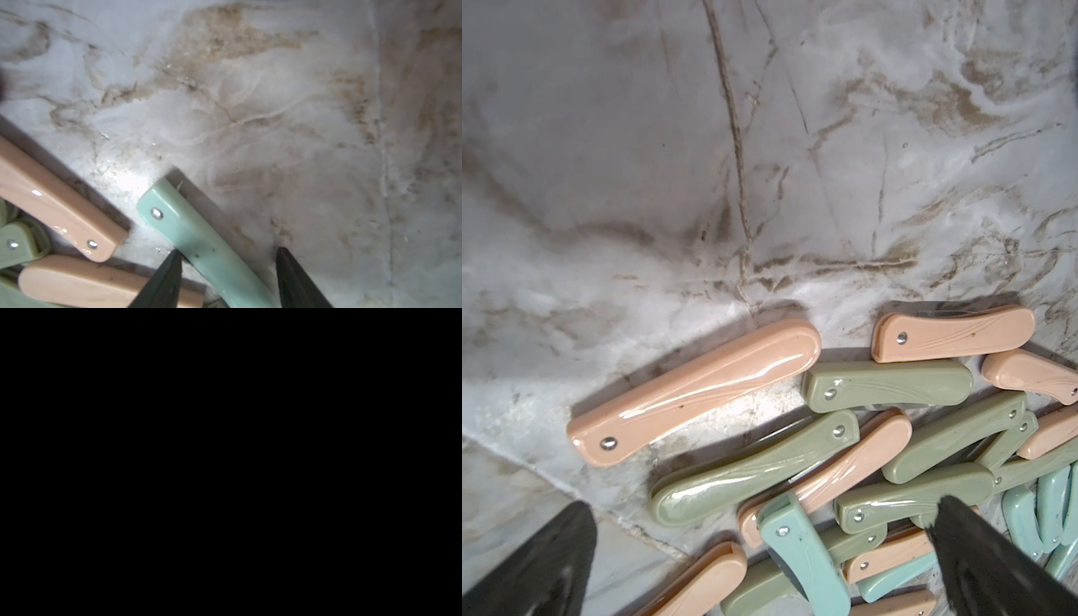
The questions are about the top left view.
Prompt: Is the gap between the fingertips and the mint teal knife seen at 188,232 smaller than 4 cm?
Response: yep

